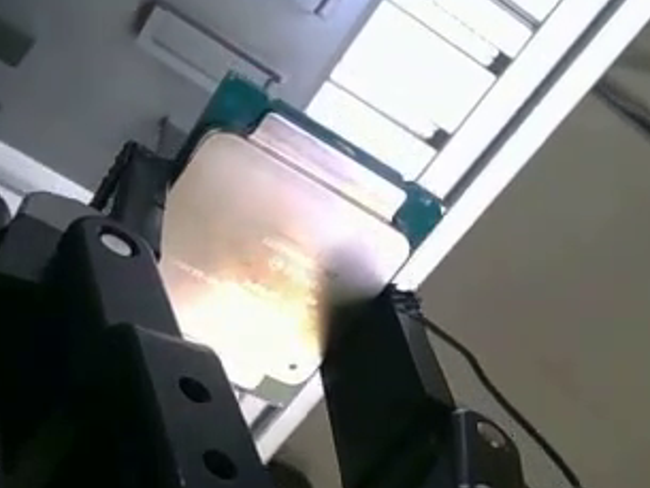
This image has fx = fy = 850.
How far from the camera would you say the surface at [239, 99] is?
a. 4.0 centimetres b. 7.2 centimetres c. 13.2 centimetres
c. 13.2 centimetres
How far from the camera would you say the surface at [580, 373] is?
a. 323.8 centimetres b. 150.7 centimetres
b. 150.7 centimetres
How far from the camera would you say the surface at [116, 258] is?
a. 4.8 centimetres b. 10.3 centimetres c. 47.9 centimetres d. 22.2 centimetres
b. 10.3 centimetres
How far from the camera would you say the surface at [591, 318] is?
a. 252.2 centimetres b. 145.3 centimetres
b. 145.3 centimetres
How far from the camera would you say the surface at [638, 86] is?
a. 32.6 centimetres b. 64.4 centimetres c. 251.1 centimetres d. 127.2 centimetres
d. 127.2 centimetres
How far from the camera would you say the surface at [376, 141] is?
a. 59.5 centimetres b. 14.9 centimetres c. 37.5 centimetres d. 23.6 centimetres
c. 37.5 centimetres
